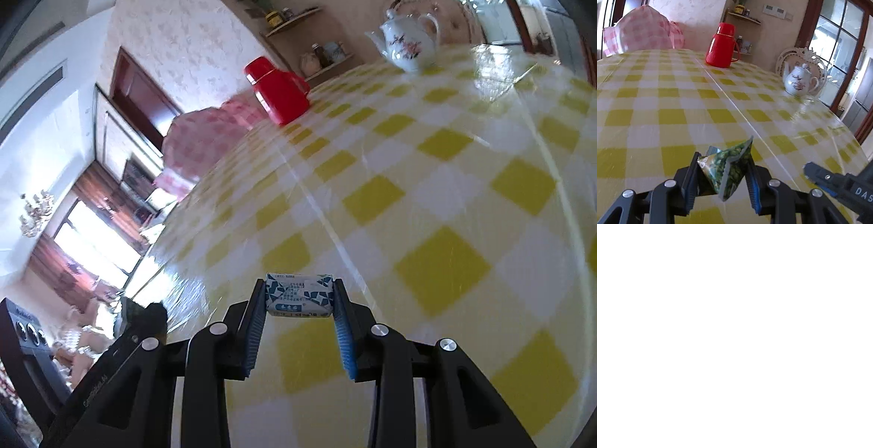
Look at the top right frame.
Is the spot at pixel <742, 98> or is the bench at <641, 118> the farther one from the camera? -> spot at pixel <742, 98>
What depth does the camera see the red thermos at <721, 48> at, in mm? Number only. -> 669
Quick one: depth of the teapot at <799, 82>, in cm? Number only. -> 63.1
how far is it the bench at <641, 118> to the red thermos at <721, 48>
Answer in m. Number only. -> 0.554
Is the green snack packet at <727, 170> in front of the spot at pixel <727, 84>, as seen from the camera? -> Yes.
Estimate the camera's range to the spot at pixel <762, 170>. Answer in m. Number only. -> 0.094
